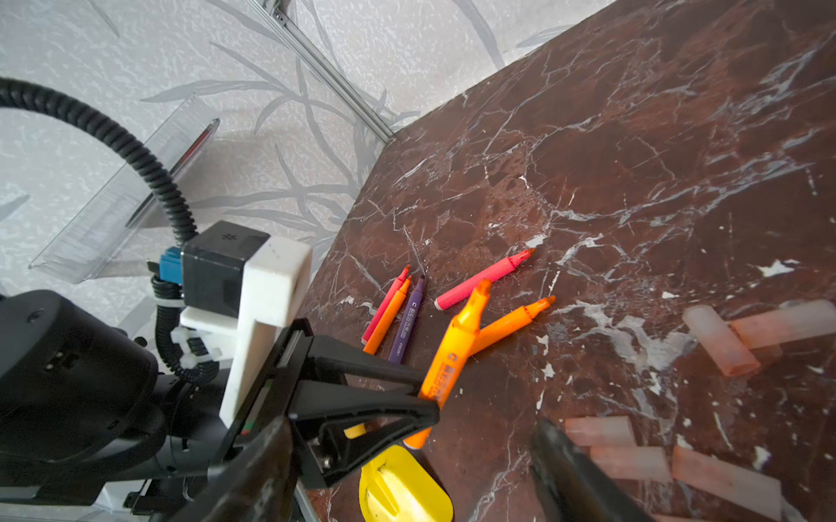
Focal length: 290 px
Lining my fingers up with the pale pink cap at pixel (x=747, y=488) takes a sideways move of sixteen centimetres right.
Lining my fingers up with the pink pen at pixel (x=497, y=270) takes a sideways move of ten centimetres right.
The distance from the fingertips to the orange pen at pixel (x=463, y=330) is six centimetres.
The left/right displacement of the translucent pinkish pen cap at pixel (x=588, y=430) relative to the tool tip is eleven centimetres right.
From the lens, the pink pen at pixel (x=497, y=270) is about thirty centimetres away.
